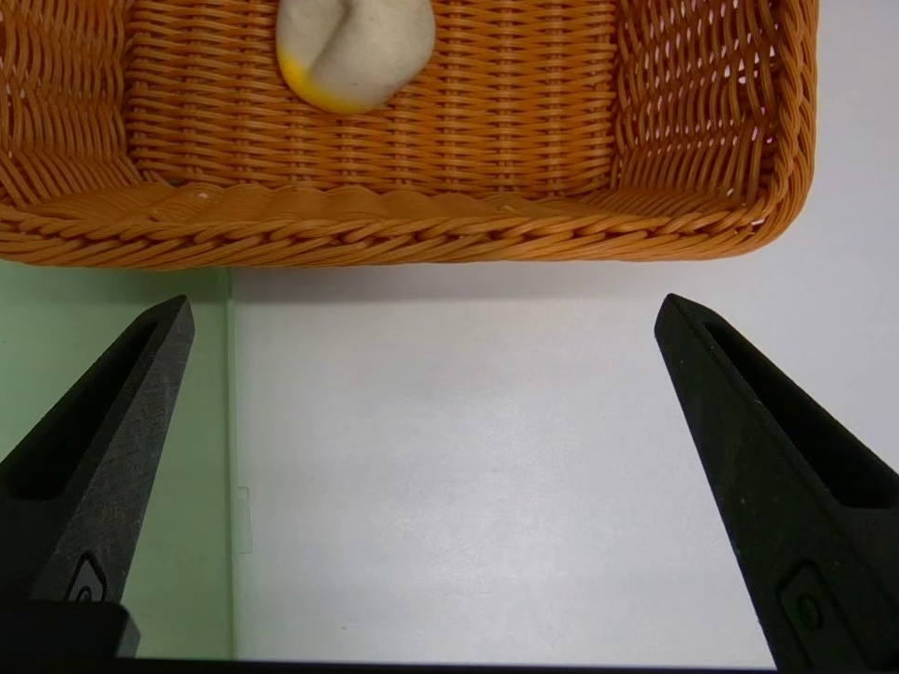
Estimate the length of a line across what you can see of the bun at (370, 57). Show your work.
Actual span ≈ 6.4 cm
Opposite edges: (277, 57), (430, 57)
Apparent span = 430 - 277 = 153 px
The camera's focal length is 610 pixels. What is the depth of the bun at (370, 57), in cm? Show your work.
Distance = focal length · actual span / apparent span = 610 · 6.4 / 153 = 25.5 cm
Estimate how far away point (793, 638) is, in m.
0.08
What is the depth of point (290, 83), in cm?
25.9
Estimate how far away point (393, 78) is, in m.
0.24
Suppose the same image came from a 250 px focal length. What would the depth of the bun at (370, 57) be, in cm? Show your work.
Distance = focal length · actual span / apparent span = 250 · 6.4 / 153 = 10.5 cm
